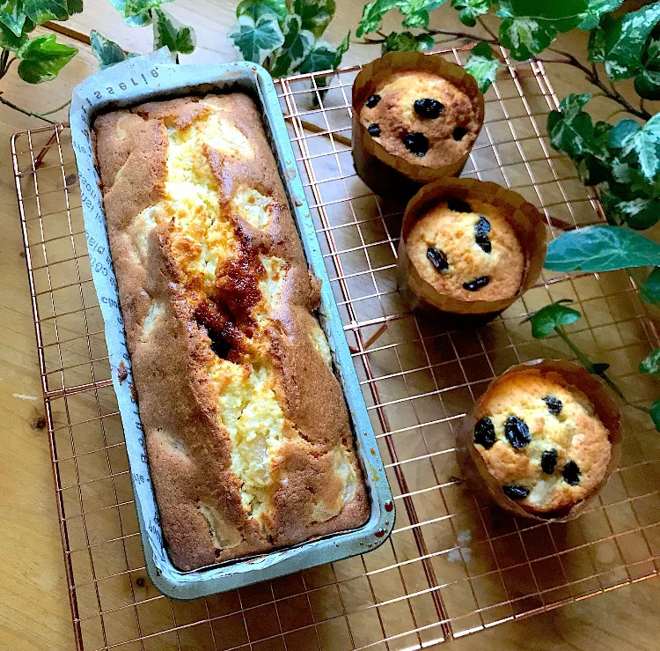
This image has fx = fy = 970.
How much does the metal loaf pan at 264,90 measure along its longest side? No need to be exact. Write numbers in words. Twenty-four centimetres.
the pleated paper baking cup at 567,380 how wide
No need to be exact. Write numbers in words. Seven centimetres.
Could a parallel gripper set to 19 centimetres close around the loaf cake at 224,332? Yes.
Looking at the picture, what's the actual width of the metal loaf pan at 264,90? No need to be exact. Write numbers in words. Ten centimetres.
